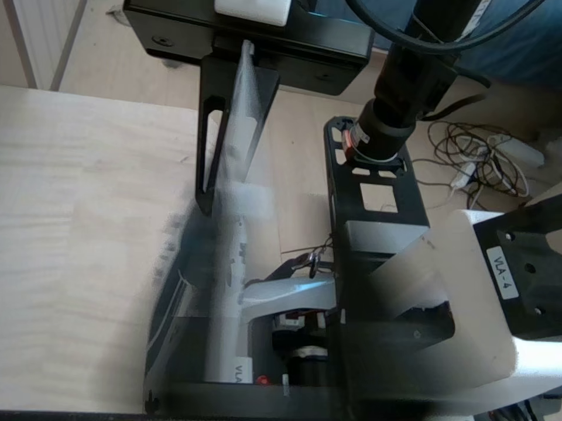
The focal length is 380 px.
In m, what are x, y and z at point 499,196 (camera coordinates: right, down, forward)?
(0.927, -0.058, 1.703)

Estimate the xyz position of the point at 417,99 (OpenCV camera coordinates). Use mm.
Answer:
(184, -152, 537)

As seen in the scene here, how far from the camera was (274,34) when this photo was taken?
203 millimetres

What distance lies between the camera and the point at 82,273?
0.279 meters

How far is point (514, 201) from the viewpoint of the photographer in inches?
67.28

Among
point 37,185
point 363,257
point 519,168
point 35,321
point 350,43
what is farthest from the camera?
point 519,168

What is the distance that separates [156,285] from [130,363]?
61mm

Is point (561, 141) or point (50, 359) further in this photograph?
point (561, 141)

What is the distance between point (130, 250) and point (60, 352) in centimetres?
8.9

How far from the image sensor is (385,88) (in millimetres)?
560

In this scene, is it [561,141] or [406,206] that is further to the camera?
[561,141]

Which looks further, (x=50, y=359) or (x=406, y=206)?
(x=406, y=206)

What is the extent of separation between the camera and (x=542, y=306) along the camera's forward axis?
0.918 ft

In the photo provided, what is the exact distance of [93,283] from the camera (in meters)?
0.278

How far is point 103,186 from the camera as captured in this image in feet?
1.062

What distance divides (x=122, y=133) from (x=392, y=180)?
0.458m

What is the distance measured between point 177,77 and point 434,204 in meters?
1.212

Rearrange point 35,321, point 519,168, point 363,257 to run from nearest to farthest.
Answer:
point 35,321
point 363,257
point 519,168

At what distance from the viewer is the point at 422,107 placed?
0.557m

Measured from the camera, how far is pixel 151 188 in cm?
33.7

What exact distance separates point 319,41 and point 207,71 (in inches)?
2.48

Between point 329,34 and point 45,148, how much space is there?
0.270 metres

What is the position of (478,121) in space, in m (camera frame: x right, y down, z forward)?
(0.913, -0.413, 1.854)
